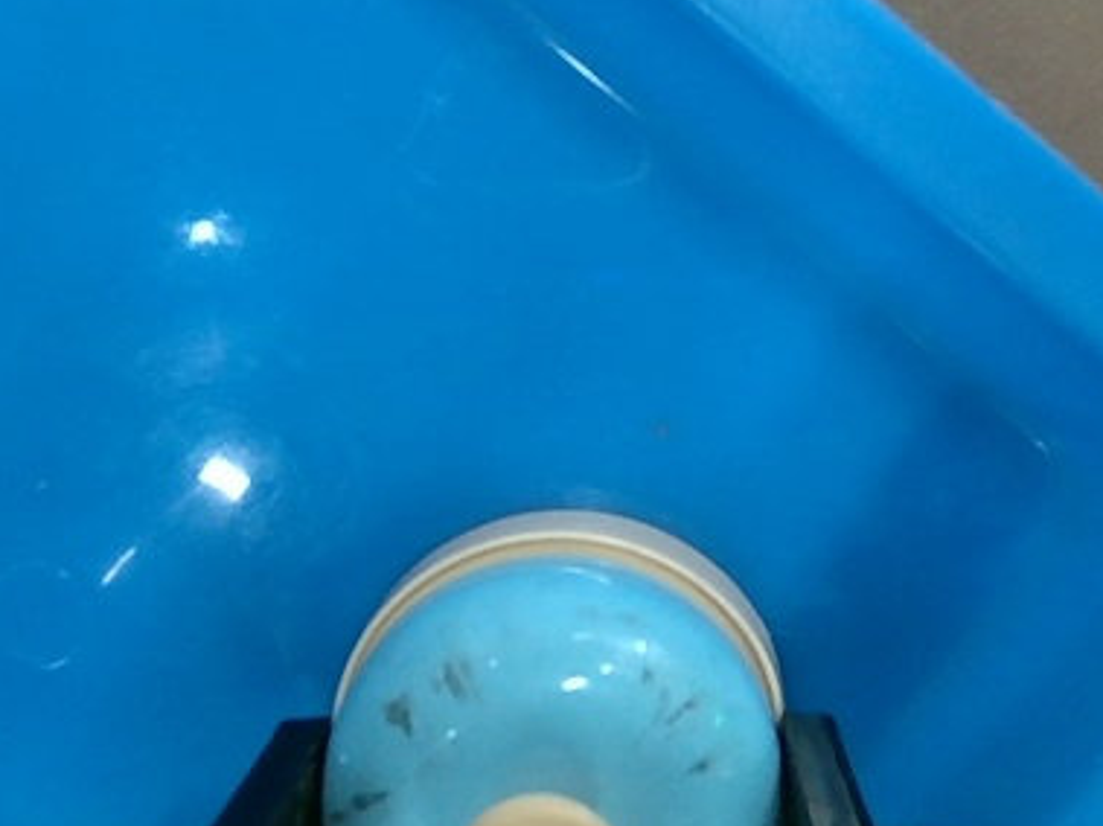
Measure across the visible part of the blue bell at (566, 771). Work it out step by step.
True size ≈ 5.5 cm
Edges: (327, 765), (781, 778)
Size in pixels = √((781 − 327)² + (778 − 765)²) = 454 px
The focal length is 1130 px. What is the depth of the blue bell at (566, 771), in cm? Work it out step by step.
Depth = focal length × true size / size in pixels = 1130 × 5.5 / 454 = 13.7 cm
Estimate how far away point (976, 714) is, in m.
0.159
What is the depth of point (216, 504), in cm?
16.4
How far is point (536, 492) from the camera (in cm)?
16.3
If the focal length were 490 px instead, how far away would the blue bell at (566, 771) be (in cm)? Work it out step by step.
Depth = focal length × true size / size in pixels = 490 × 5.5 / 454 = 5.9 cm
